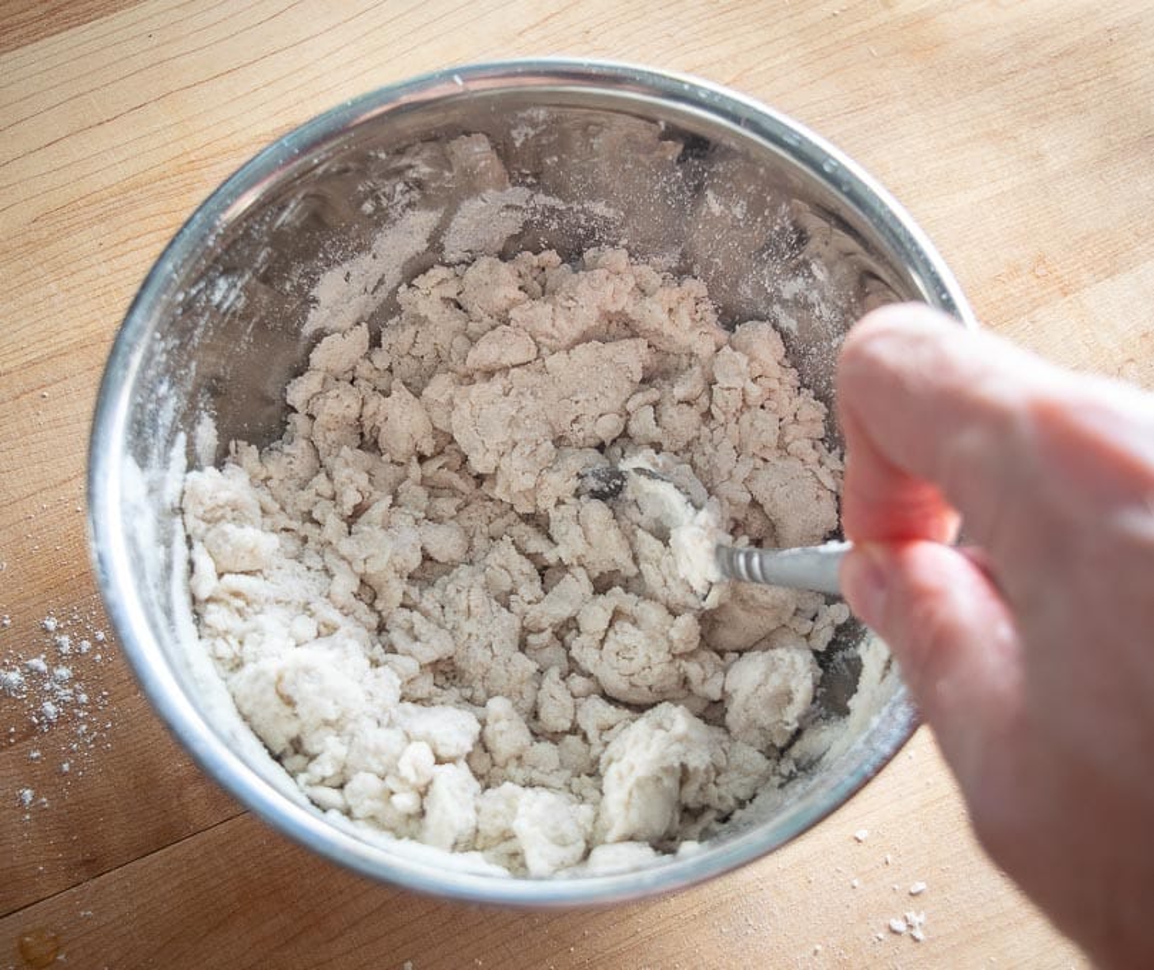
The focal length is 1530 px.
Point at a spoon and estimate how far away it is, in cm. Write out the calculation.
Pixel: (729, 555)
Edge pixels: (586, 470), (840, 589)
Size in pixels = √((840 - 586)² + (589 - 470)²) = 280 px
Real size ≈ 6.8 cm
Depth = focal length × real size / size in pixels = 1530 × 6.8 / 280 = 37.2 cm
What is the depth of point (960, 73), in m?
0.455
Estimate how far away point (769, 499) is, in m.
0.404
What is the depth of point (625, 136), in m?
0.389
